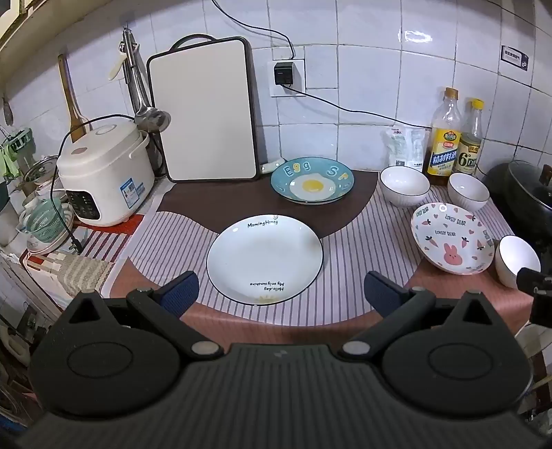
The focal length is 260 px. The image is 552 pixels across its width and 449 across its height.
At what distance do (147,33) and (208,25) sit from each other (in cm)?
17.7

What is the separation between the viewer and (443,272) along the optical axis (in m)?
0.40

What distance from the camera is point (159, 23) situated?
46.8cm

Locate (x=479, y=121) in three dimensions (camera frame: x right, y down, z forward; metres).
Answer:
(0.518, -0.239, 0.485)

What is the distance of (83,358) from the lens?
45 mm

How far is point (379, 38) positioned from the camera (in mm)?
457

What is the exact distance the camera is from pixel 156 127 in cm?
61.1

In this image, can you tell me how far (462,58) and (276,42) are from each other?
470 millimetres

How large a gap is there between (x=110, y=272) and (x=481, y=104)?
0.97 metres

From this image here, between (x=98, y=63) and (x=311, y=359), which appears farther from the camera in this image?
(x=98, y=63)

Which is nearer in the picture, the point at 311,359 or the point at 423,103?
the point at 311,359

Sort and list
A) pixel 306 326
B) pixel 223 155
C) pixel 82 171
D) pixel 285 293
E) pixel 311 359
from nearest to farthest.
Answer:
pixel 311 359, pixel 306 326, pixel 285 293, pixel 82 171, pixel 223 155

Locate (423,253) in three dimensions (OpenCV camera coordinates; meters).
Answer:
(0.259, 0.071, 0.405)

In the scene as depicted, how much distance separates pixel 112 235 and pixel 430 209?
0.77m

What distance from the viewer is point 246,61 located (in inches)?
20.39

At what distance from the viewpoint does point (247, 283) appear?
16.90 inches

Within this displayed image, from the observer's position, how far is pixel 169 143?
64.7 cm

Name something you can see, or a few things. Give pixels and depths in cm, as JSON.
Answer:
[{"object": "egg plate", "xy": [312, 180], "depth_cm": 64.7}, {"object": "white plate", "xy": [265, 258], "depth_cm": 47.3}]
